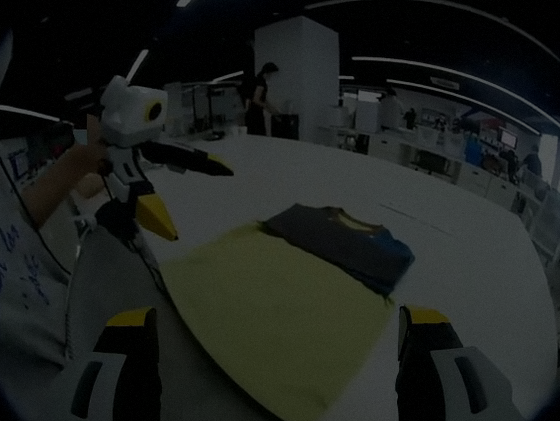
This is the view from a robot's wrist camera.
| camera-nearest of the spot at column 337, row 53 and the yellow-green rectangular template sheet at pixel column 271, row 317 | the yellow-green rectangular template sheet at pixel column 271, row 317 |
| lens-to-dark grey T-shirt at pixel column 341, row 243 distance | 0.418 m |
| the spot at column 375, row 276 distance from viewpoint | 0.327 m |
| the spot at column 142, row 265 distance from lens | 0.357 m |
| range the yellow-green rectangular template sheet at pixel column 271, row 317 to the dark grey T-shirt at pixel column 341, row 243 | 0.220 m |
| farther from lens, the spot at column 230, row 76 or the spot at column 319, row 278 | the spot at column 230, row 76 |
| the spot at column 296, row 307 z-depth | 0.287 m |
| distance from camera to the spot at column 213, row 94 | 5.151 m |
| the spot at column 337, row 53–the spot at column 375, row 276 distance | 3.796 m |
